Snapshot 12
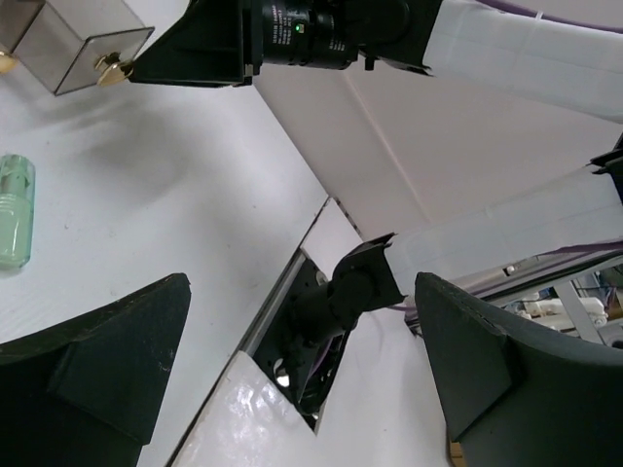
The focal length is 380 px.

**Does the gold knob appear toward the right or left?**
left

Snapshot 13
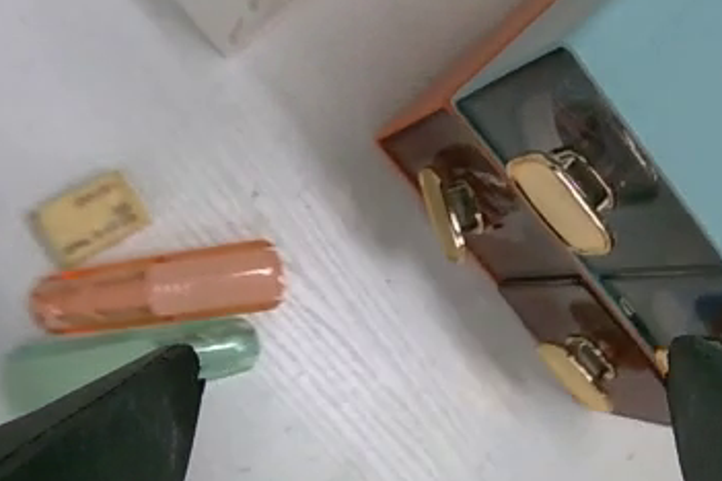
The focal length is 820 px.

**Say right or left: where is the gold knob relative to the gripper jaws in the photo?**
right

